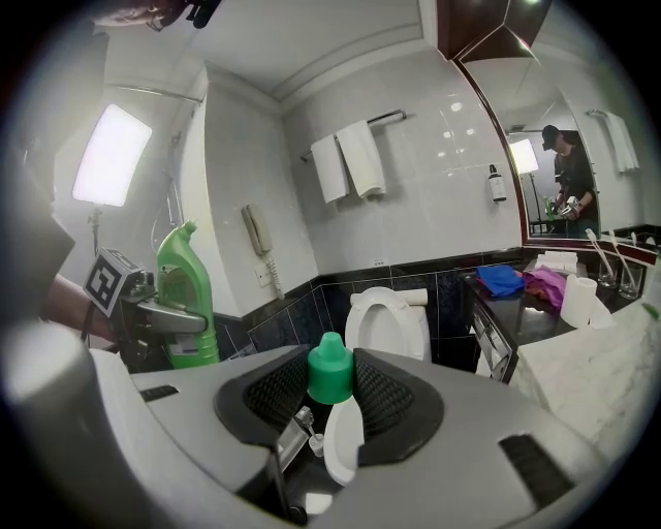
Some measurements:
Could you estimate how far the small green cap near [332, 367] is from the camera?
Its depth is about 93mm.
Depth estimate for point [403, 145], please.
About 621mm.
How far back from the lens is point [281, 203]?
812mm.
